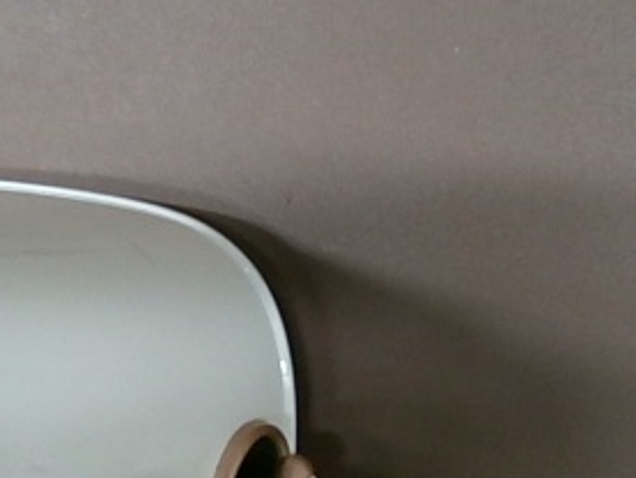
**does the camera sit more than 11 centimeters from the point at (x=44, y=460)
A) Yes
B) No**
A) Yes

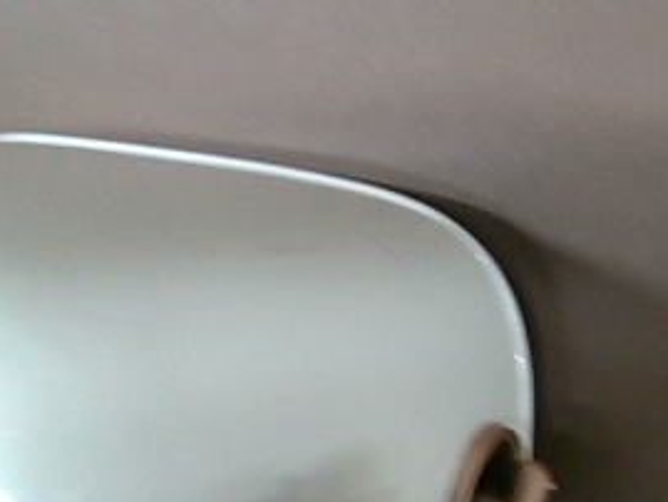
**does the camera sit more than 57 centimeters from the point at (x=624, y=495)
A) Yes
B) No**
B) No

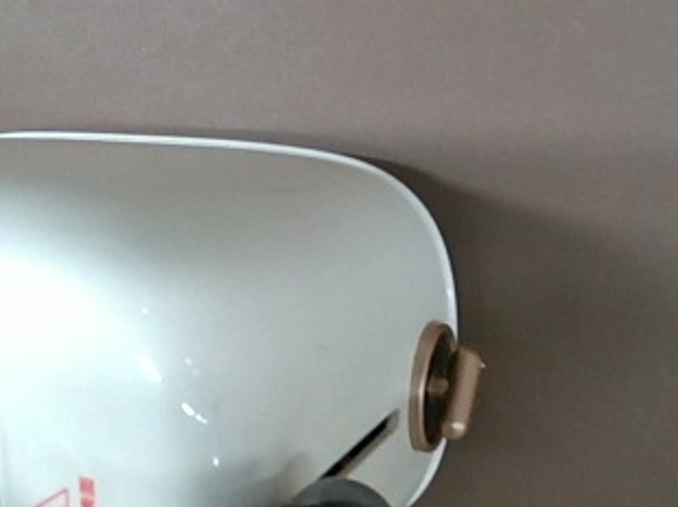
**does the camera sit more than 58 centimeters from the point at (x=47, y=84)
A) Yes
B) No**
B) No

